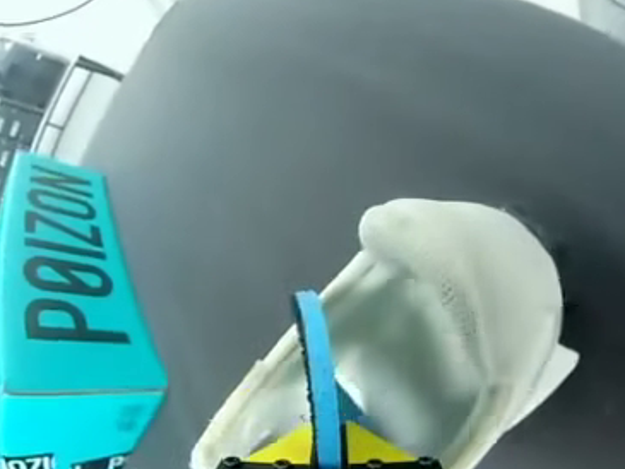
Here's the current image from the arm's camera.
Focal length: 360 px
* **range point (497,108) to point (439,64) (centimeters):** 5
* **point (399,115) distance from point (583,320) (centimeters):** 16
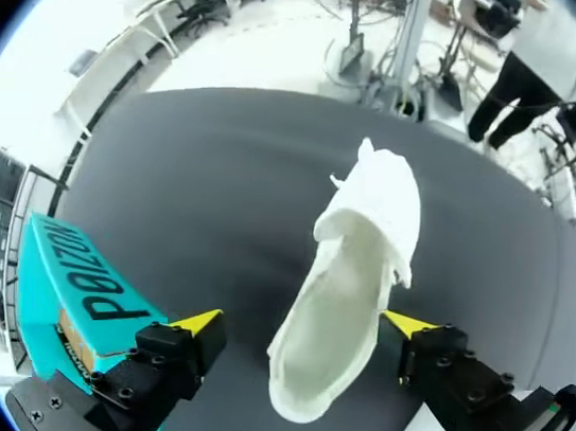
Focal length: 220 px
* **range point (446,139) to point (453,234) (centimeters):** 16
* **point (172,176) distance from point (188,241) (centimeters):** 12
